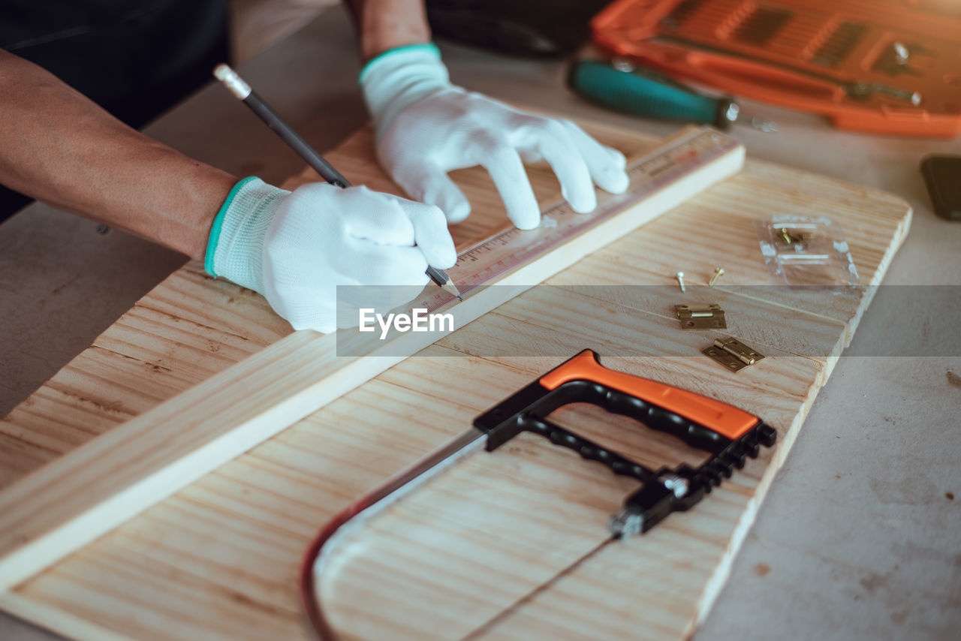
the metal ruler @ column 573, row 222 measured width - 2.2 cm
the screwdriver @ column 654, row 95 est. width - 3.4 cm
length (the pencil @ column 304, row 149) - 19.8 cm
the white work glove @ column 474, row 139 grip opening - 8.7 cm
depth of the orange hacksaw handle @ column 655, row 394 - 61.7 cm
width of the pencil @ column 304, row 149 in scene - 0.8 cm
camera-to-pencil @ column 304, row 149 distance - 68.2 cm
